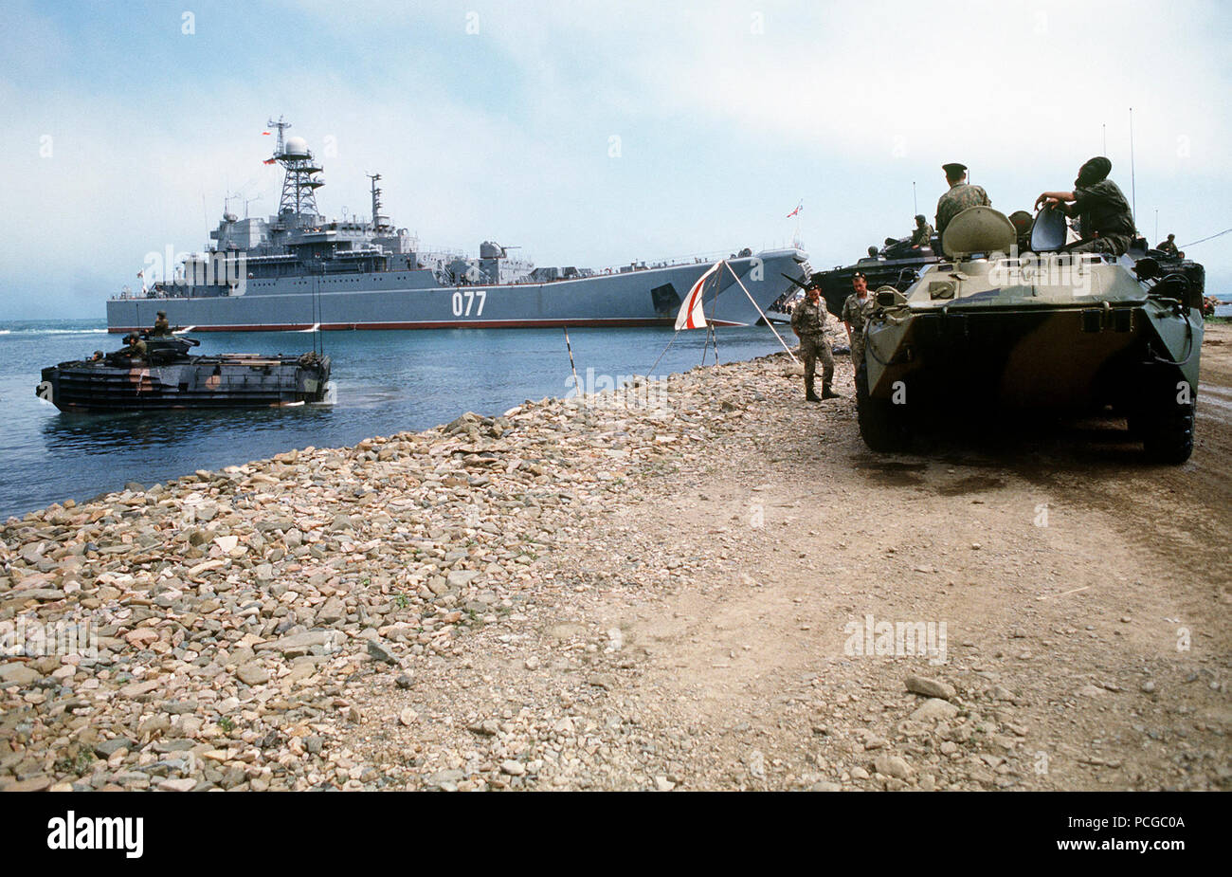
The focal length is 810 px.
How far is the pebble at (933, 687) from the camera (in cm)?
342.6
